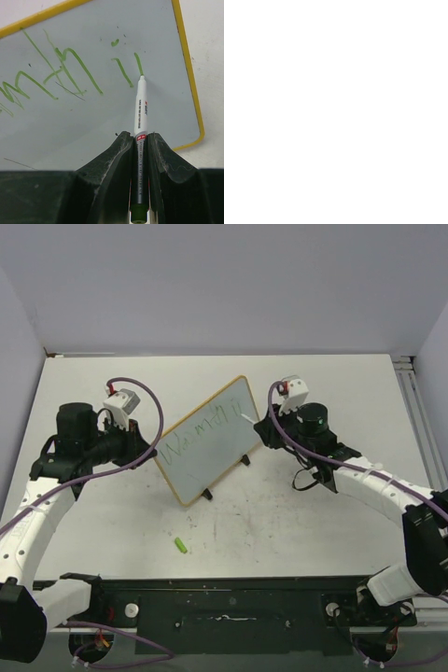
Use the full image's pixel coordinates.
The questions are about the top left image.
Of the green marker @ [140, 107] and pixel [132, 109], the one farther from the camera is pixel [132, 109].
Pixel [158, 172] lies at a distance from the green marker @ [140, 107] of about 9 cm.
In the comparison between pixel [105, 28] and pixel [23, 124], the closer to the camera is pixel [105, 28].
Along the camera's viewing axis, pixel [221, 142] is 27 cm out.
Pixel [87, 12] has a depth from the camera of 16 cm.
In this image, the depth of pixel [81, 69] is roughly 19 cm.
